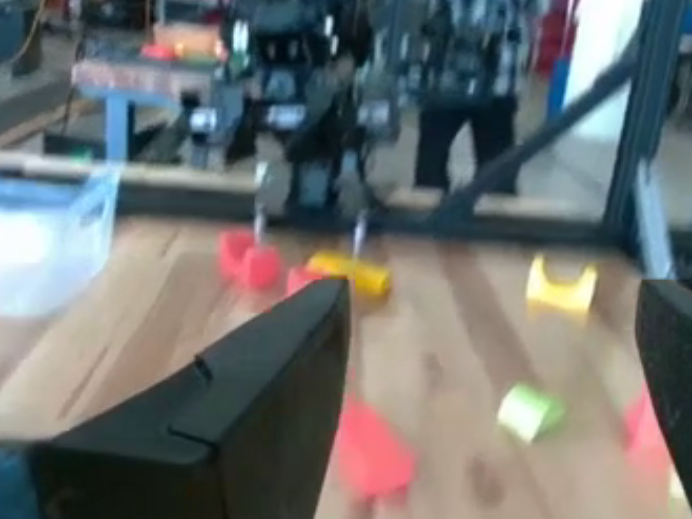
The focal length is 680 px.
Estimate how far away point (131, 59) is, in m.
1.685
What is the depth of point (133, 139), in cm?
166.3
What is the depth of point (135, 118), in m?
1.663
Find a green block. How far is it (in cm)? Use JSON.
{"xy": [531, 414], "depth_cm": 43.7}
